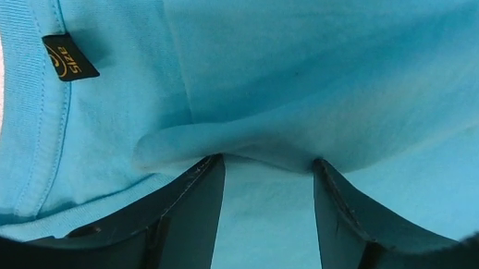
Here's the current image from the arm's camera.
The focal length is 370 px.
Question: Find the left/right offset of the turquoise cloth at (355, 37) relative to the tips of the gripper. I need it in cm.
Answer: 3.2 cm to the right

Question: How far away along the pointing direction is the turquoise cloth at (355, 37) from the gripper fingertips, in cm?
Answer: around 2.8 cm

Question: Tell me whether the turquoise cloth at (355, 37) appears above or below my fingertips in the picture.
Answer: above

